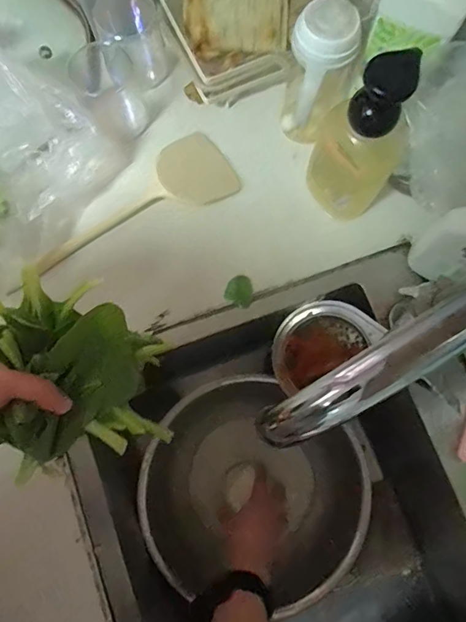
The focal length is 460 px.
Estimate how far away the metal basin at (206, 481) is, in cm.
62.2
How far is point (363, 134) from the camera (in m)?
0.428
